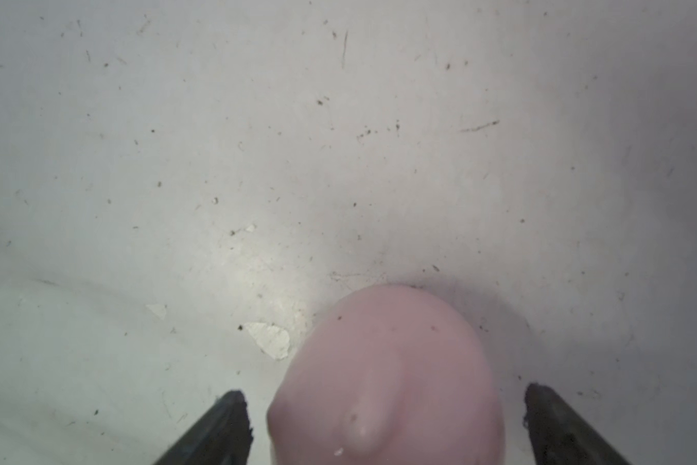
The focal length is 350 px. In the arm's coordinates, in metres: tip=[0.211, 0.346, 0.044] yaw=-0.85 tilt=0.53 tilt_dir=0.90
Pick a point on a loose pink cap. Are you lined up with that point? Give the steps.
Loose pink cap: at (384, 412)
Going straight down, the gripper lands at: (386, 408)
Error right in the picture ≈ 0.002 m
Error up in the picture ≈ 0.010 m
Picture right, in the arm's axes = (cos(yaw), sin(yaw)) = (cos(-0.85), sin(-0.85)) = (0.660, -0.751)
Picture up, in the arm's axes = (-sin(yaw), cos(yaw)) = (0.751, 0.660)
Move = error right · picture right + error up · picture up = 0.002 · (0.660, -0.751) + 0.010 · (0.751, 0.660) = (0.009, 0.005) m
New position = tip + move = (0.211, 0.346) + (0.009, 0.005) = (0.220, 0.351) m
Distance to move = √(0.009² + 0.005²) = 0.010 m
Lined up (within 0.02 m)? 0.010 < 0.02, so yes
